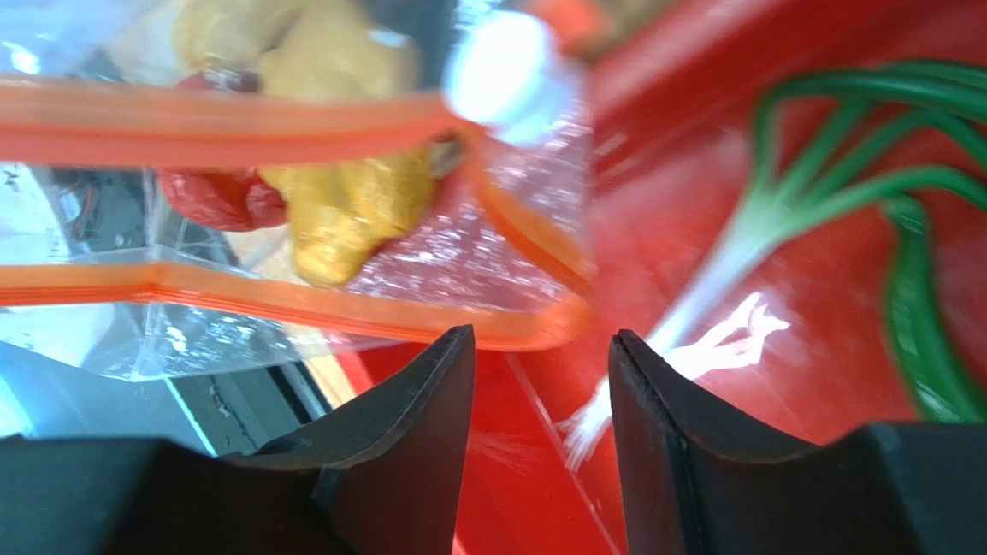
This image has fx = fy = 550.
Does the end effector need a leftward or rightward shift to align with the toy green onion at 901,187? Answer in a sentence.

The toy green onion at 901,187 is positioned to the gripper's right.

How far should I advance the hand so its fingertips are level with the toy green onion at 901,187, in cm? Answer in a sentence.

Only counting the approach direction, the toy green onion at 901,187 is forward of the fingertip plane by 4.7 centimeters.

